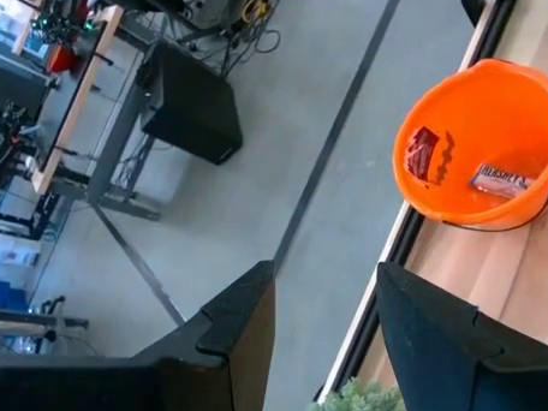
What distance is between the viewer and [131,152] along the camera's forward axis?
2.943 meters

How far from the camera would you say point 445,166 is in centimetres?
47.7

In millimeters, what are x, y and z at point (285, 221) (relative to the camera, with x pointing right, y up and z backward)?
(61, -84, -1989)

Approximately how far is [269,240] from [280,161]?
452mm

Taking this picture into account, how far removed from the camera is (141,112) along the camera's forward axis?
2349 mm

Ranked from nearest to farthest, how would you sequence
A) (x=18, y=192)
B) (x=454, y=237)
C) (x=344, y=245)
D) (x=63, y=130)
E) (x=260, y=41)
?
(x=454, y=237) < (x=344, y=245) < (x=63, y=130) < (x=260, y=41) < (x=18, y=192)

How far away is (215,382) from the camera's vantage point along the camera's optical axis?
0.050 m

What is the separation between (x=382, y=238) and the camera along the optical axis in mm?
1532

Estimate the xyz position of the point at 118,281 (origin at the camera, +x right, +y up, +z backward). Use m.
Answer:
(-1.267, -0.625, -3.225)

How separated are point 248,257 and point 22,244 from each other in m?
4.097

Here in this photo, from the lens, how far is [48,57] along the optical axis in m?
2.841

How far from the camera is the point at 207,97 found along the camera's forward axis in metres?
2.453

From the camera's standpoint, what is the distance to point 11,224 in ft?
15.891

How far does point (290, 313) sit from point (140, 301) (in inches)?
60.37

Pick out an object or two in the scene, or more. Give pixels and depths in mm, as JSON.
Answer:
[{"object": "orange basket", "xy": [486, 147], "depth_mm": 469}]

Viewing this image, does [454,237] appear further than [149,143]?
No

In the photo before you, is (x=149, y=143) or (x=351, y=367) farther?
(x=149, y=143)

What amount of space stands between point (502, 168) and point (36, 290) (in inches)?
219.41
